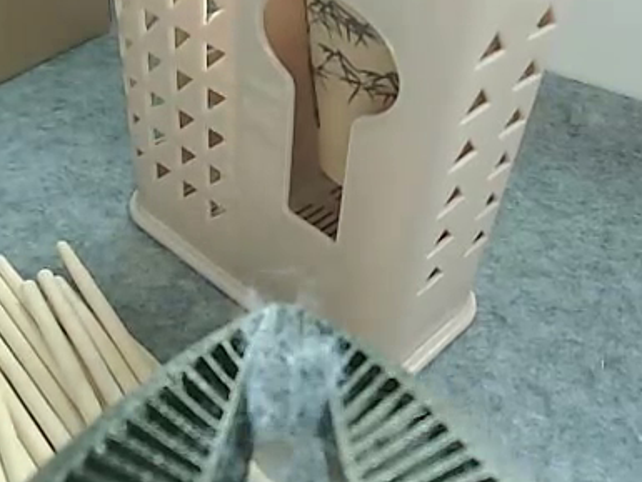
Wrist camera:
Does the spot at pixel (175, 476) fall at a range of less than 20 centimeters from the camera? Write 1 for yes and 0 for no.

1

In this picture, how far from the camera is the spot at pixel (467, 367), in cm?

approximately 27.2 centimeters

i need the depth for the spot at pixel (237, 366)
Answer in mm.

approximately 113 millimeters

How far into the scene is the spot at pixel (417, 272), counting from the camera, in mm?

approximately 229 millimeters

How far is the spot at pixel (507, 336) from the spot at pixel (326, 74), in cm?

approximately 13.4 centimeters

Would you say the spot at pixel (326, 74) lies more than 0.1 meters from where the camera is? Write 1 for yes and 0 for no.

1

